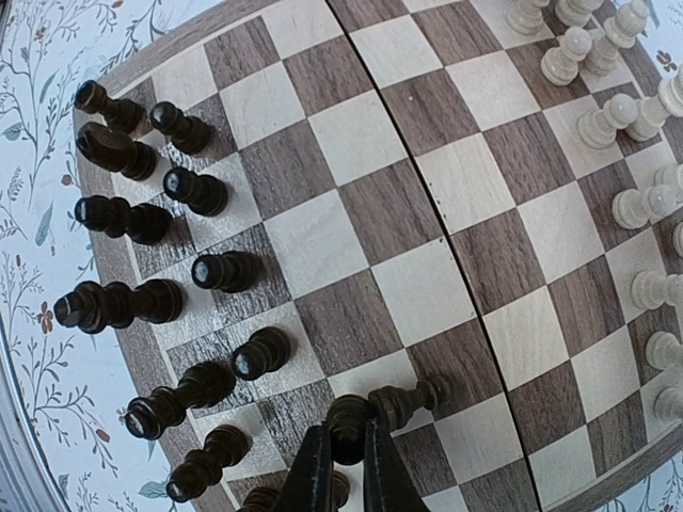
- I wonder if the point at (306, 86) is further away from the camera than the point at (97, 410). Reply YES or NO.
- NO
